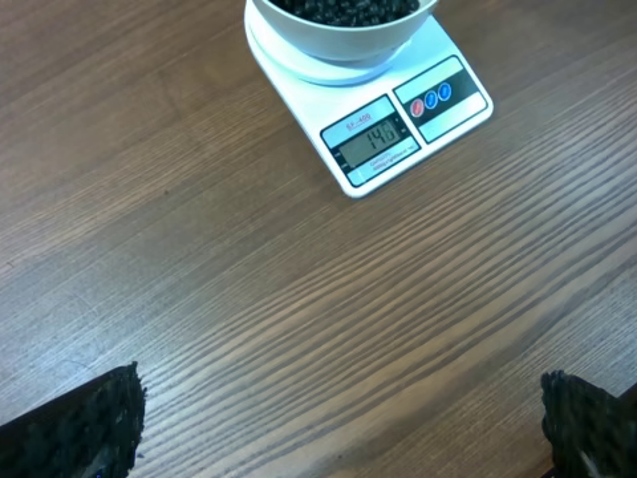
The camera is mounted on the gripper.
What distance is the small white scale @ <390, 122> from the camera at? 35.1 centimetres.
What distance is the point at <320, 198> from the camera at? 35.9 centimetres.
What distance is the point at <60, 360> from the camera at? 33.9 centimetres.
